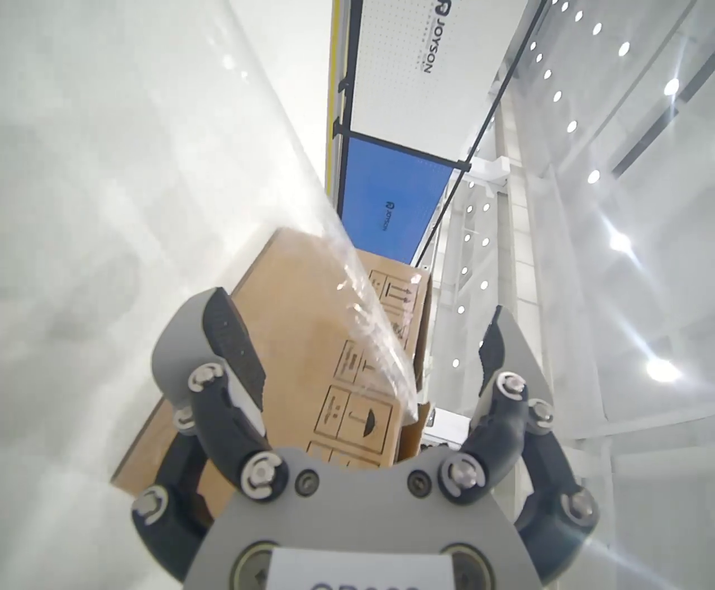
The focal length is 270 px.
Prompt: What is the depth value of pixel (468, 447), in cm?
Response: approximately 6.9 cm

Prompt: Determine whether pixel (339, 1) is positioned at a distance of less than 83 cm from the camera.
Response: no

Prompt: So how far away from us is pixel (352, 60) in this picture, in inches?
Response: approximately 70.6 in

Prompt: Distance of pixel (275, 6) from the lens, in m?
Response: approximately 0.154 m

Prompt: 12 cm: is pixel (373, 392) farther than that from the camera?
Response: yes

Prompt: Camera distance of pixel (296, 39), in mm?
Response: approximately 189 mm

